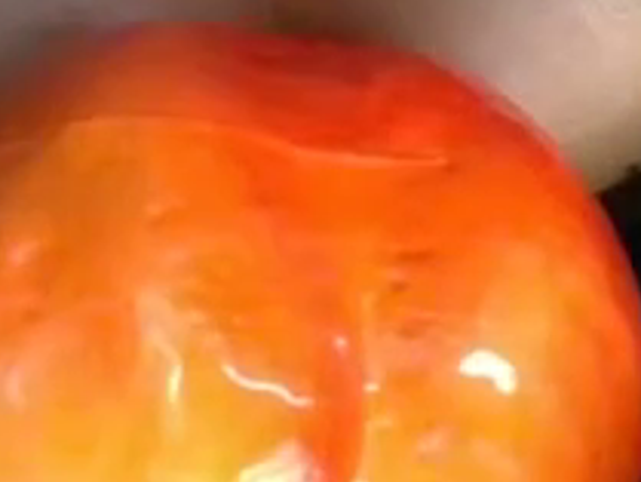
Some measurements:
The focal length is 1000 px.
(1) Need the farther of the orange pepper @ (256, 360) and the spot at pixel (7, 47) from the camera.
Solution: spot at pixel (7, 47)
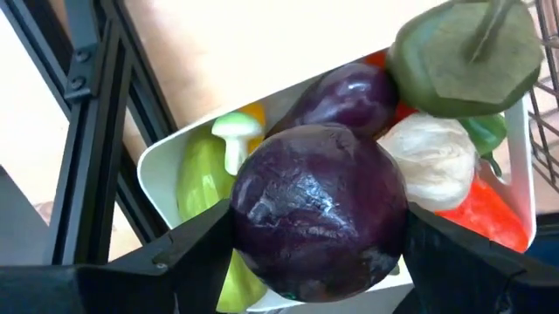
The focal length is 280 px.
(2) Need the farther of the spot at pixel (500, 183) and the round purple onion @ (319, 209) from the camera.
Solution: spot at pixel (500, 183)
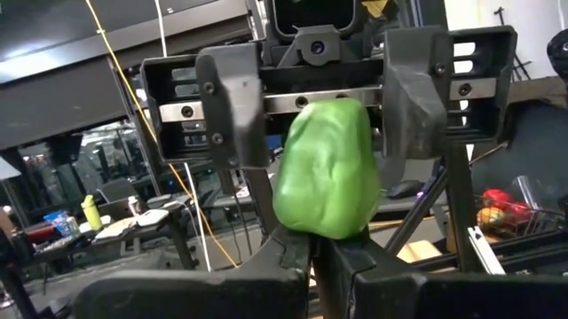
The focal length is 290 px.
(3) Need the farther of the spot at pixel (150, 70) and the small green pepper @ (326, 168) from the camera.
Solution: spot at pixel (150, 70)
